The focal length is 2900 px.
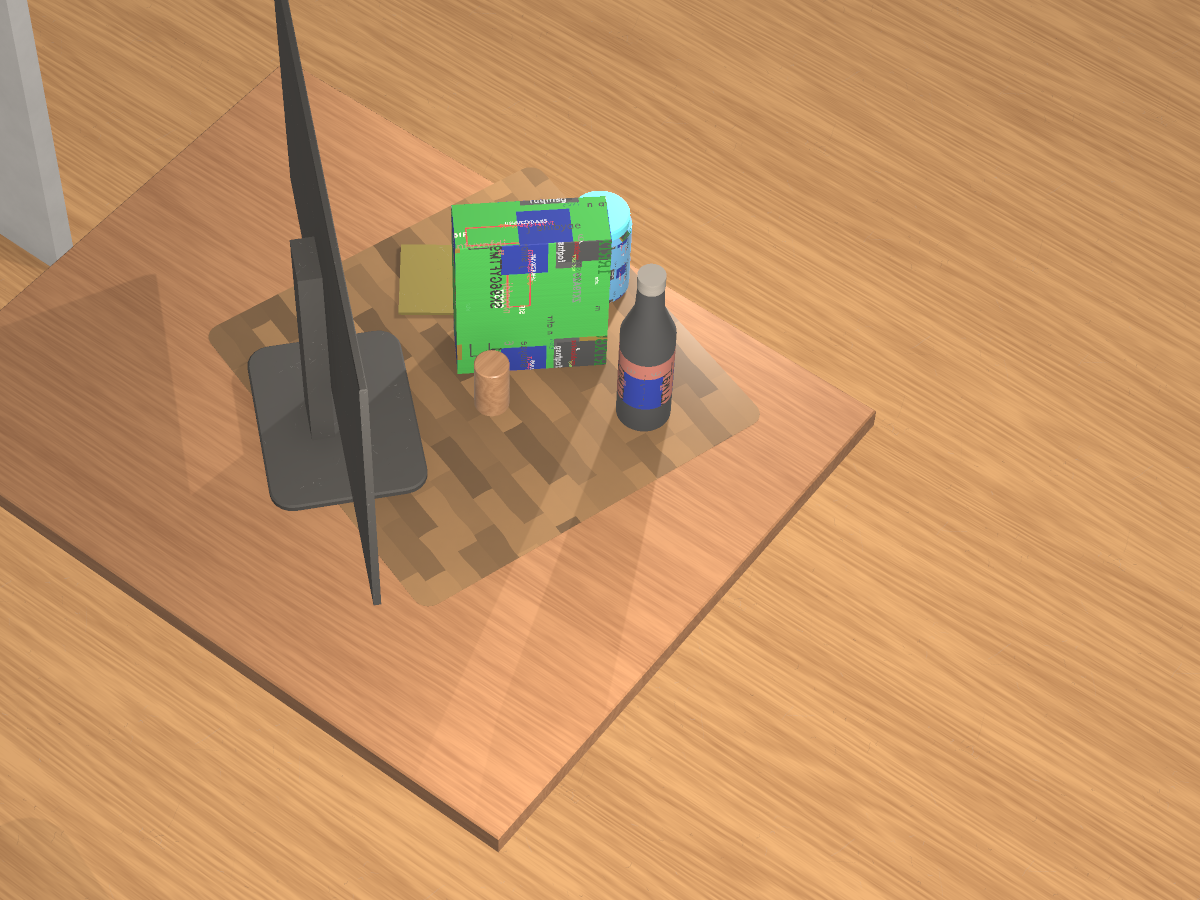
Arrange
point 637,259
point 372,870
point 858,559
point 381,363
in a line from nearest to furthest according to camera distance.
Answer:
point 381,363 < point 372,870 < point 858,559 < point 637,259

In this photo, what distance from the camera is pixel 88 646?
3.88 meters

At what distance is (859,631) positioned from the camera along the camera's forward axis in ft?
12.89

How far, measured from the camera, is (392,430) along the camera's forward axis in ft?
10.26

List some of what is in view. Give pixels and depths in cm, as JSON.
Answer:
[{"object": "monitor", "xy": [327, 367], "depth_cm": 302.1}, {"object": "bottle", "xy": [646, 355], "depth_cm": 304.0}]

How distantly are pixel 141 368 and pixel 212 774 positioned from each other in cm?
78.2

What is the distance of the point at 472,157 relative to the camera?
4.41 meters

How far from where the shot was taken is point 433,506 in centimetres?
308.4

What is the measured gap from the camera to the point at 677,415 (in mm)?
3163

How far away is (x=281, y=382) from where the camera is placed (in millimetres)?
3163

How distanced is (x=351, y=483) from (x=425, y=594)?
0.14 meters

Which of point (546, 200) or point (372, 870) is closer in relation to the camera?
point (546, 200)

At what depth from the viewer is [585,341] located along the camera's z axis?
316.3 cm

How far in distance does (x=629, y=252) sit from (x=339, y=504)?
43.3cm

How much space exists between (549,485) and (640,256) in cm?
125.0

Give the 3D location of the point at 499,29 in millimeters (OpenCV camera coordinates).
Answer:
(-158, -663, 4570)

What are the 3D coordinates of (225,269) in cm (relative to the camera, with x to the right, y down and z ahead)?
(-42.2, -20.3, 326.7)

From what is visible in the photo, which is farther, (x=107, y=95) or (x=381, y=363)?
(x=107, y=95)
